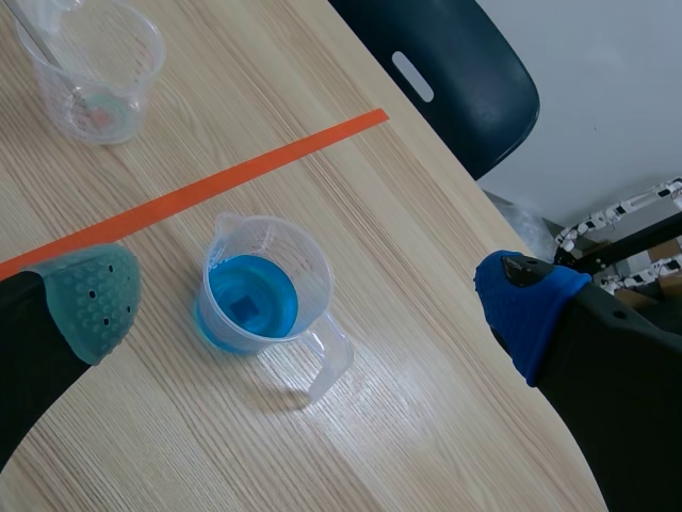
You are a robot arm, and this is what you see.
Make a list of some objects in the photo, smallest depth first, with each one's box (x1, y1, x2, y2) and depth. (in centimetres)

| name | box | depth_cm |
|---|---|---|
| clear plastic measuring cup | [196, 213, 353, 402] | 32.6 |
| orange tape strip | [0, 109, 388, 281] | 33.6 |
| clear plastic measuring cup | [17, 0, 165, 144] | 37.5 |
| dark blue chair | [330, 0, 539, 179] | 69.1 |
| cardboard box | [614, 289, 659, 310] | 187.3 |

